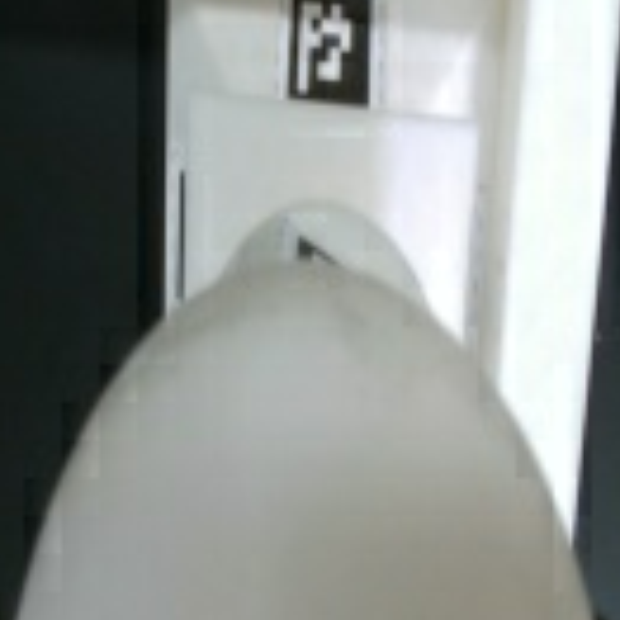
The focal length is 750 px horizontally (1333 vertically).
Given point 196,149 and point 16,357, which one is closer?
point 196,149

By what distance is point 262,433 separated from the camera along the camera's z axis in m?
0.065

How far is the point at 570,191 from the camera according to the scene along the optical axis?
0.564 feet

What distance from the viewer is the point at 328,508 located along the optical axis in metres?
0.063

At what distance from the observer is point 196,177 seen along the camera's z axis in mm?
144

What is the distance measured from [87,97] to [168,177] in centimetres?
2.7

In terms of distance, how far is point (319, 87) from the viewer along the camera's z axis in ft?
0.599

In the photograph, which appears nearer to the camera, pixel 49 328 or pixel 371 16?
pixel 371 16

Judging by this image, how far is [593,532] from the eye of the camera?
0.706 ft

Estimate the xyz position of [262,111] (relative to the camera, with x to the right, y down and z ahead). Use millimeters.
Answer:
(-9, -21, 142)

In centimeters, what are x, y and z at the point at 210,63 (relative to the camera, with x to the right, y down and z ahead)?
(-2.5, -3.5, 18.6)

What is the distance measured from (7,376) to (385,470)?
0.177m

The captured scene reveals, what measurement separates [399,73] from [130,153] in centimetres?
7.5

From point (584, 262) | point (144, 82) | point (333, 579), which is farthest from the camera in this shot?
point (144, 82)

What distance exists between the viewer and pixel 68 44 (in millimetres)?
200

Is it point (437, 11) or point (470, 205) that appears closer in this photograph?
point (470, 205)

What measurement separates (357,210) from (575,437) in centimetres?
7.0

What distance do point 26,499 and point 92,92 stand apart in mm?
73

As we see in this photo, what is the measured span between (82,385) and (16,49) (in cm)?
5.6

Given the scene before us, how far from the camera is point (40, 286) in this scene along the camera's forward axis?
0.210 m

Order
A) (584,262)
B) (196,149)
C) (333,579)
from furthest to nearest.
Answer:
(584,262)
(196,149)
(333,579)

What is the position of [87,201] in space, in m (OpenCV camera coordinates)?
(-0.062, -0.017, 0.206)

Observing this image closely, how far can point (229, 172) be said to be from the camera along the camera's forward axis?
0.143m
